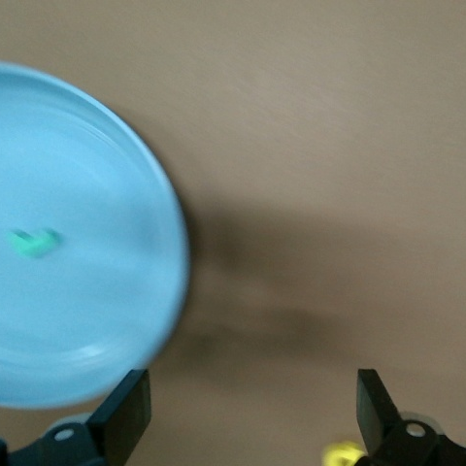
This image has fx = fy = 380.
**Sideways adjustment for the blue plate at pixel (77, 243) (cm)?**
That's 11.5 centimetres to the left.

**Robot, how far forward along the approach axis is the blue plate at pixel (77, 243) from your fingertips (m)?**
About 0.074 metres, forward only.

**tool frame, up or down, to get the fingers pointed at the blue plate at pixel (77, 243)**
It's up.

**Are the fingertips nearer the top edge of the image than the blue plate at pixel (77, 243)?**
No.

